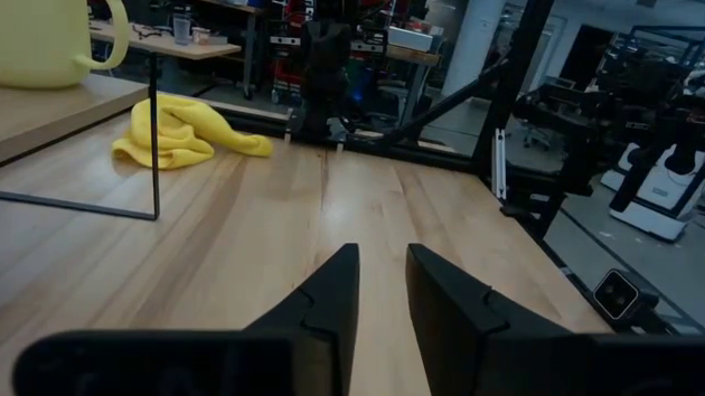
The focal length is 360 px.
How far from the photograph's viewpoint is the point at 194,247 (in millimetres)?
379

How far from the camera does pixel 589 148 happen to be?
75.7cm

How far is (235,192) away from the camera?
0.502m

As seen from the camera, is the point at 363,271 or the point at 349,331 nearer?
the point at 349,331

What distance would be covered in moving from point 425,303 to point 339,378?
0.100 ft

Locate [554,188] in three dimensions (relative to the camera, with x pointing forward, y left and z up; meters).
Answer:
(0.803, -0.453, 0.021)

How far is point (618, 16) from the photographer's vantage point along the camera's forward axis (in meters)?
4.434

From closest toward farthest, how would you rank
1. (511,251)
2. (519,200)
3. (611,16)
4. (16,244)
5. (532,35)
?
(16,244)
(511,251)
(532,35)
(519,200)
(611,16)

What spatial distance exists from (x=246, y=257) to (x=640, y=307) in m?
0.446

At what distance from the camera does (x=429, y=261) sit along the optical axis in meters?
0.091

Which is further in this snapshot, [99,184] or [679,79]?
[679,79]

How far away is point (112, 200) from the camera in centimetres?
42.0

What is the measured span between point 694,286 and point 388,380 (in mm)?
3168

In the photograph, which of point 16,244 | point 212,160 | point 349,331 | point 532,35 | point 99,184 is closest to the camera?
point 349,331

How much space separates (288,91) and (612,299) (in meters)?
4.479

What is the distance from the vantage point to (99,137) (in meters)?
0.565

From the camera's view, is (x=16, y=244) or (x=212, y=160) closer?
(x=16, y=244)

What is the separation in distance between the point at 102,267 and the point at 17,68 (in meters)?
0.169

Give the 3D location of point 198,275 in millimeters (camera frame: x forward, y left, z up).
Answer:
(343, 146, -74)

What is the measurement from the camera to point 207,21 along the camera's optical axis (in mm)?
3829

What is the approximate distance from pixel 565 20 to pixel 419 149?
5.173 metres

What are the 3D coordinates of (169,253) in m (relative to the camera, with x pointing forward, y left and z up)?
(0.361, 0.183, -0.055)

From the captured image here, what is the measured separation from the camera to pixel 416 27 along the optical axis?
10.312 feet
